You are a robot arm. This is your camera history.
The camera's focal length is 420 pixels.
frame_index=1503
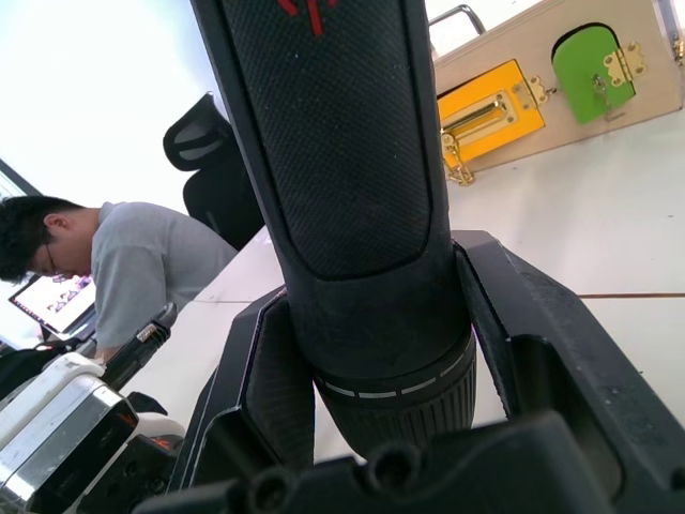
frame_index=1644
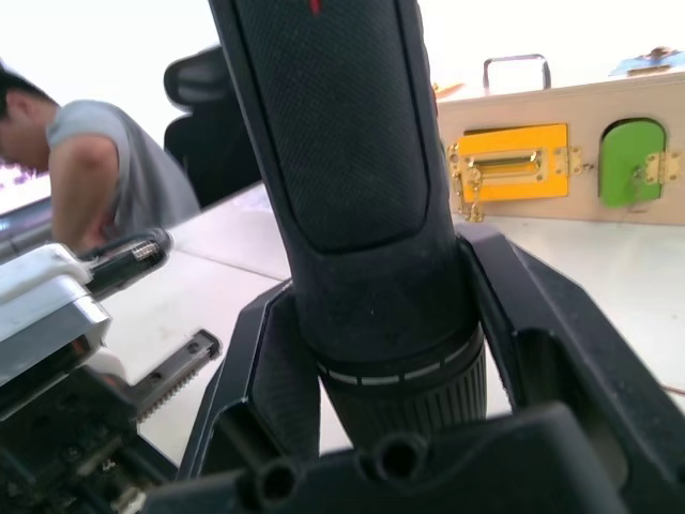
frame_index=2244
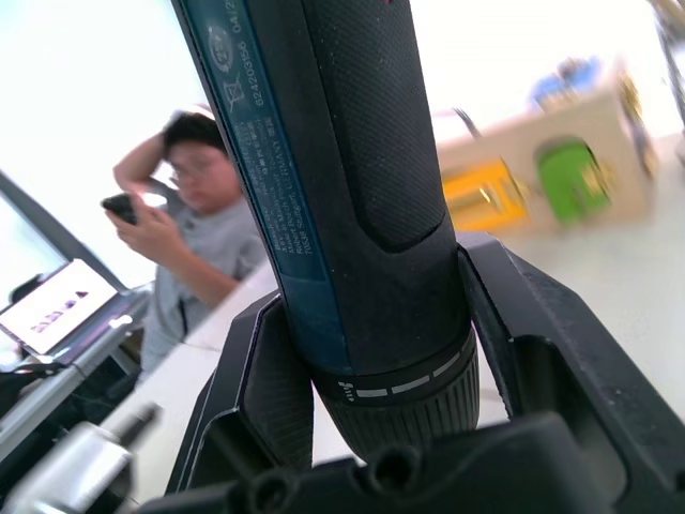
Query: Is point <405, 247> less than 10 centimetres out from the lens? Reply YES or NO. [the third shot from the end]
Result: YES
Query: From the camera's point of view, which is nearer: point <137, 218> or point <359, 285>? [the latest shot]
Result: point <359, 285>
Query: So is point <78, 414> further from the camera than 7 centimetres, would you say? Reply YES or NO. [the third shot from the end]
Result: YES
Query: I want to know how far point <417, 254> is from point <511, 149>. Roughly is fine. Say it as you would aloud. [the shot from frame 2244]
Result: thirty-four centimetres
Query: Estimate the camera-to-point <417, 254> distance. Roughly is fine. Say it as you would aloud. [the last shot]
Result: seven centimetres
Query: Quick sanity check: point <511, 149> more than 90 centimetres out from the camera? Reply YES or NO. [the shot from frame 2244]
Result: NO
